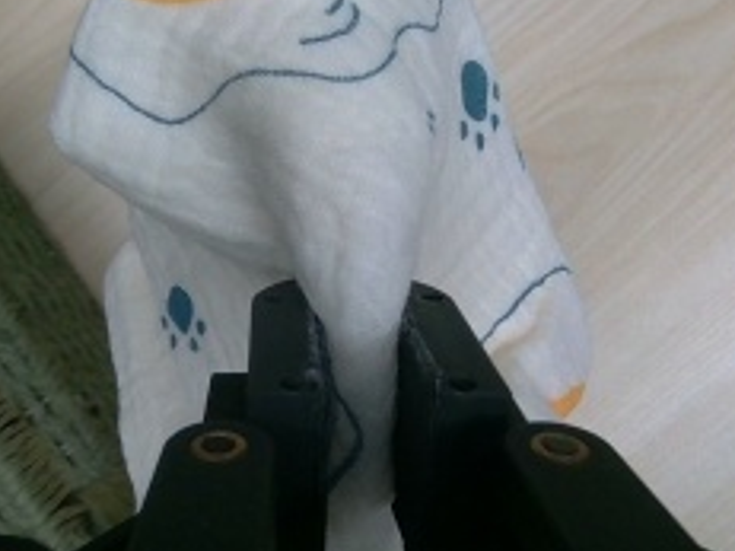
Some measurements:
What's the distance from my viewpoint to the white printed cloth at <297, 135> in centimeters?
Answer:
Roughly 9.1 centimeters from the viewpoint.
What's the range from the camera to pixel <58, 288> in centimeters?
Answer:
It's about 24.9 centimeters away.
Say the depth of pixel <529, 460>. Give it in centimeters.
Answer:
Roughly 7.2 centimeters.
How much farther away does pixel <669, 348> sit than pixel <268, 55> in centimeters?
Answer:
18.6 centimeters farther.
